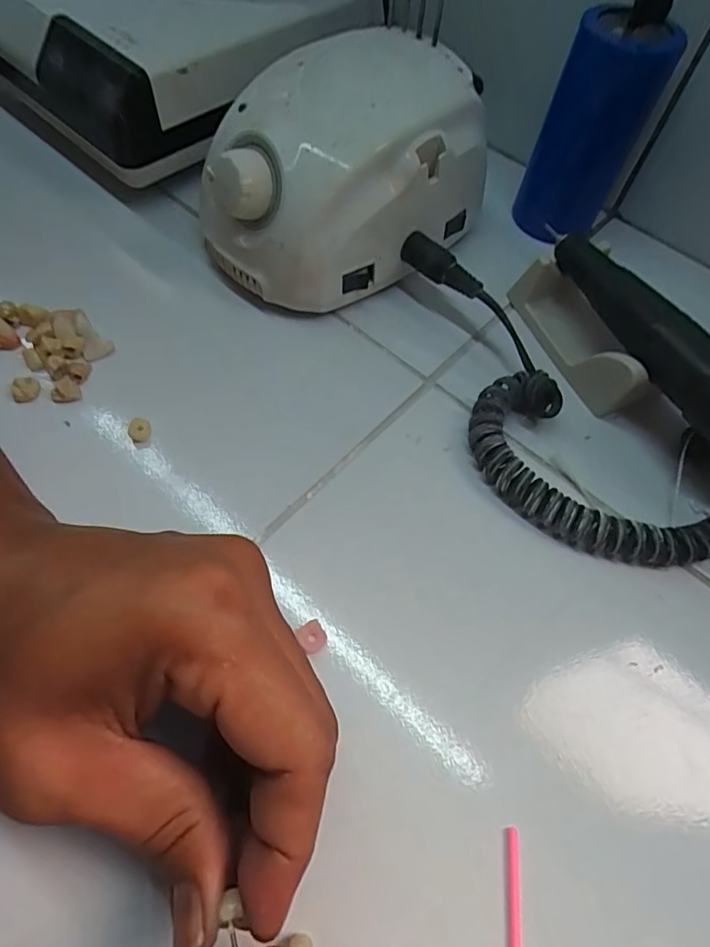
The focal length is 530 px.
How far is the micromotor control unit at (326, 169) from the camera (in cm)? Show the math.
Edges: (345, 31), (345, 307)
Physical size ≈ 14.1 cm
Size in pixels = 307 − 31 = 276 px
Depth = focal length × physical size ÷ size in pixels = 530 × 14.1 ÷ 276 = 27.1 cm
